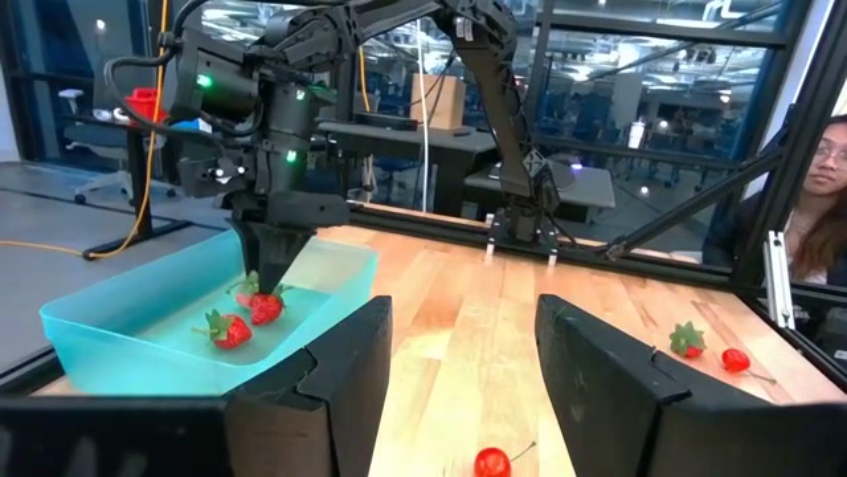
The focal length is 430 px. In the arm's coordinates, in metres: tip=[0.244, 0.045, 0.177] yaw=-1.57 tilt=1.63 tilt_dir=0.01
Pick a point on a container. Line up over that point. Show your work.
Container: at (130, 350)
Where the gripper would land: below the picture
Error right in the picture ≈ -0.206 m
Error up in the picture ≈ 0.168 m
Picture right, in the arm's axes = (cos(yaw), sin(yaw)) = (cos(-1.57), sin(-1.57)) = (0.001, -1.000)
Picture up, in the arm's axes = (-sin(yaw), cos(yaw)) = (1.000, 0.001)
Move = error right × picture right + error up × picture up = -0.206 × (0.001, -1.000) + 0.168 × (1.000, 0.001) = (0.168, 0.206) m
New position = tip + move = (0.244, 0.045) + (0.168, 0.206) = (0.412, 0.251) m
Length of the move = √(0.168² + 0.206²) = 0.266 m
Lined up already (within 0.02 m)? 0.266 ≥ 0.02, so no
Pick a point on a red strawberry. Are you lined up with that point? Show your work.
Red strawberry: at (228, 331)
Where the gripper would land: below the picture
Error right in the picture ≈ -0.177 m
Error up in the picture ≈ 0.260 m
Picture right, in the arm's axes = (cos(yaw), sin(yaw)) = (cos(-1.57), sin(-1.57)) = (0.001, -1.000)
Picture up, in the arm's axes = (-sin(yaw), cos(yaw)) = (1.000, 0.001)
Move = error right × picture right + error up × picture up = -0.177 × (0.001, -1.000) + 0.260 × (1.000, 0.001) = (0.260, 0.177) m
New position = tip + move = (0.244, 0.045) + (0.260, 0.177) = (0.504, 0.222) m
Length of the move = √(0.260² + 0.177²) = 0.315 m
Lined up (within 0.02 m)? 0.315 ≥ 0.02, so no
